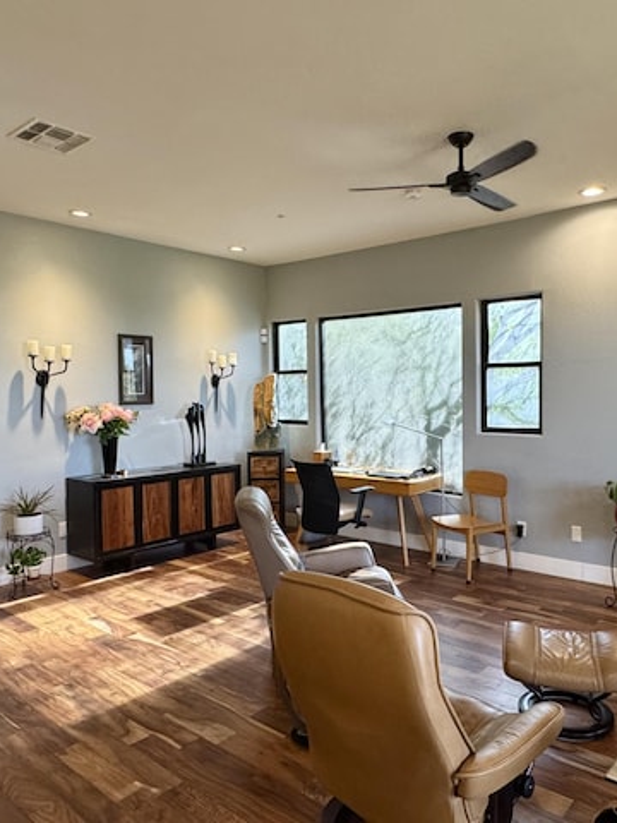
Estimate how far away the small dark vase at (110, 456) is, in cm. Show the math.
Edge pixels: (109, 436), (109, 476)
Physical size ≈ 34.9 cm
Size in the image = 476 - 436 = 40 px
Focal length ≈ 590 px
Distance = focal length * physical size / size in the image = 590 * 34.9 / 40 = 514.8 cm
